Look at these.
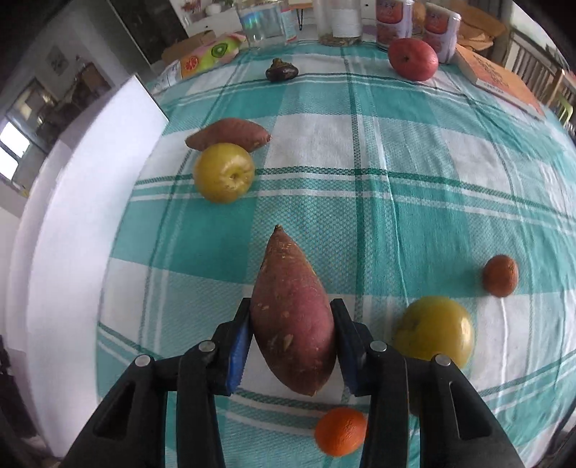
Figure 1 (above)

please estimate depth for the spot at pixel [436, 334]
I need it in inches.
3.6 inches
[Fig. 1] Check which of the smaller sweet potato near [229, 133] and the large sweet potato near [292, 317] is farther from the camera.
The smaller sweet potato
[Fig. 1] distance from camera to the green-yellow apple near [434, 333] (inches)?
3.7 inches
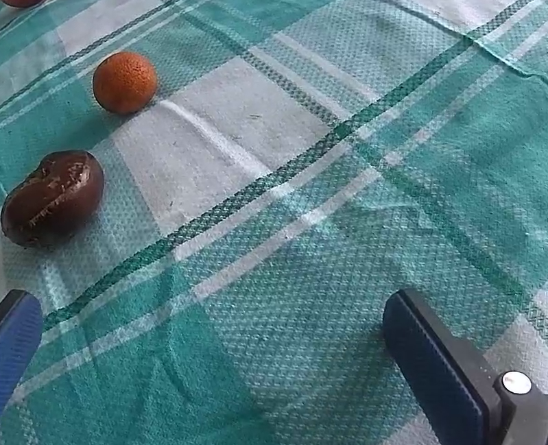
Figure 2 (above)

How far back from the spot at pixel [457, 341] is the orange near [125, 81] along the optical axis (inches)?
3.6 inches
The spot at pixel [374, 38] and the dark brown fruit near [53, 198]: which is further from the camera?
The spot at pixel [374, 38]
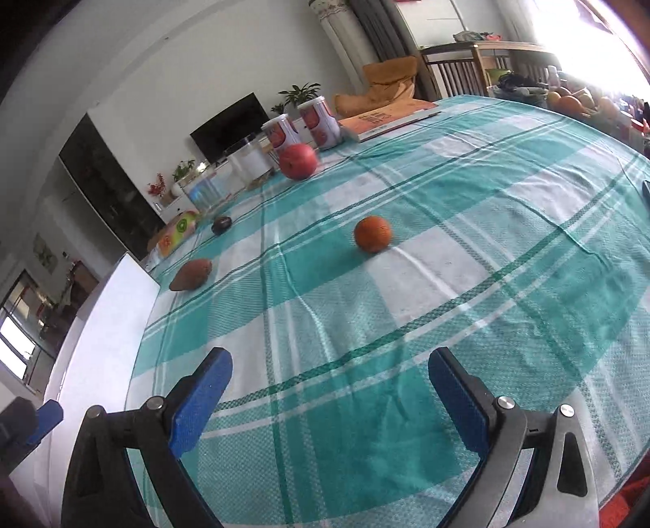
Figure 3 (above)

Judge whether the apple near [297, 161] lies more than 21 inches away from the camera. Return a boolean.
False
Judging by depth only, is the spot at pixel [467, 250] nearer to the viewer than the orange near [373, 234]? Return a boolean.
True
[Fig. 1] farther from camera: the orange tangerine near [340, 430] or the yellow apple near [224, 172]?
The yellow apple
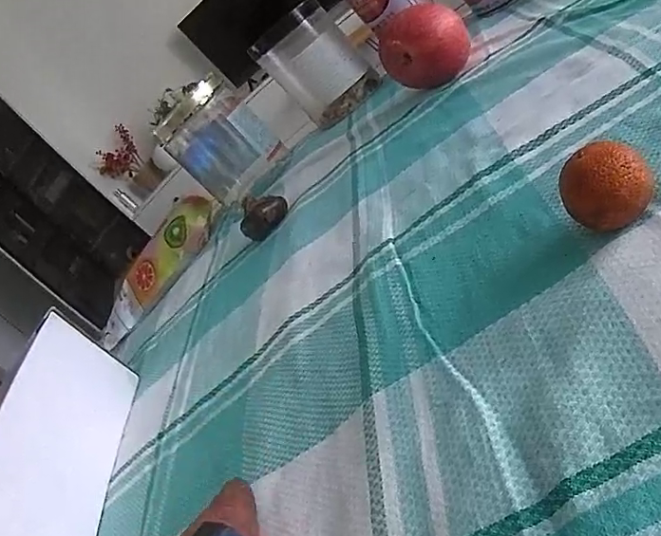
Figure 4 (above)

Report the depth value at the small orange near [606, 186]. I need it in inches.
6.8 inches
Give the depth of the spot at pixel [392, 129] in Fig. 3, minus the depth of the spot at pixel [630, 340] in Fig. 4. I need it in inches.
10.9 inches
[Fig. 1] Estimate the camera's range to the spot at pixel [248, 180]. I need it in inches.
6.8 inches
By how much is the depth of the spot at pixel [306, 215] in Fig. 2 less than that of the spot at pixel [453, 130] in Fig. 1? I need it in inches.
0.8 inches
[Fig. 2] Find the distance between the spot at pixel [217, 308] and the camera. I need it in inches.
5.2 inches
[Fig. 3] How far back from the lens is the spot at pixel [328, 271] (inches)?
8.7 inches
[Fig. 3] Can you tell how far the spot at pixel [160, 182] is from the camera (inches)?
94.5 inches
